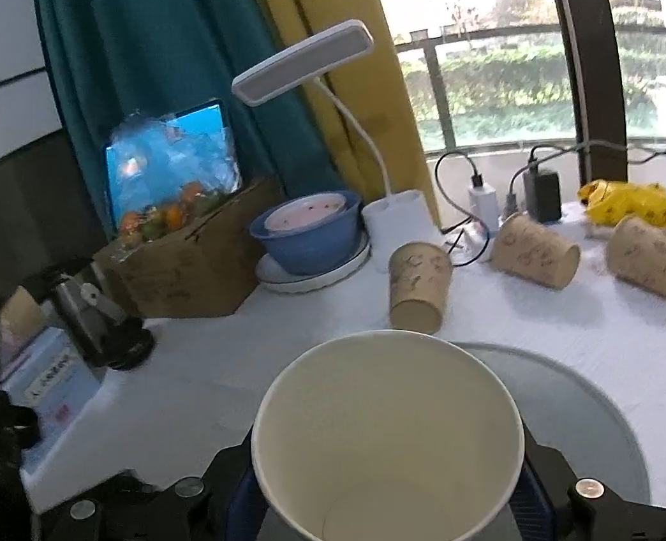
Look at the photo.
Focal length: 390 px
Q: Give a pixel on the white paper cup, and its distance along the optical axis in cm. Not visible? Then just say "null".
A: <388, 452>, 12 centimeters
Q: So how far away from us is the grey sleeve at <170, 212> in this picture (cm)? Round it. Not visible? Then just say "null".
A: null
